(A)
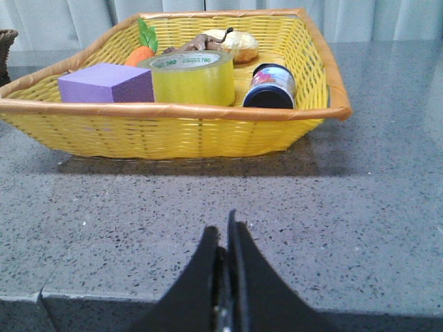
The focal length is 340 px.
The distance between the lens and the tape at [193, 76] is 0.352 meters.
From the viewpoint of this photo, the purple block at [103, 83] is 0.290 meters away.
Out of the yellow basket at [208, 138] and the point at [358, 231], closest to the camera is the point at [358, 231].
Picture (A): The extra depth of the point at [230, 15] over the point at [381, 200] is 0.313 meters.
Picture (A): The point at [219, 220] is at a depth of 0.238 meters.
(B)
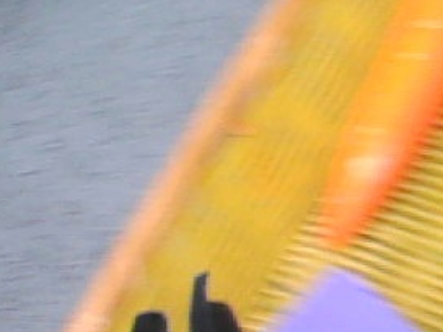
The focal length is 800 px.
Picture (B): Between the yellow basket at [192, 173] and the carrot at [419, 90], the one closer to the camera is the yellow basket.
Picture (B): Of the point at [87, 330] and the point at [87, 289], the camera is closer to the point at [87, 330].
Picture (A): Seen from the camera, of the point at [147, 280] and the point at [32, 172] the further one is the point at [32, 172].
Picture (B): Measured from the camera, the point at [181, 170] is 0.278 meters away.
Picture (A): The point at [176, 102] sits 0.363 meters from the camera.
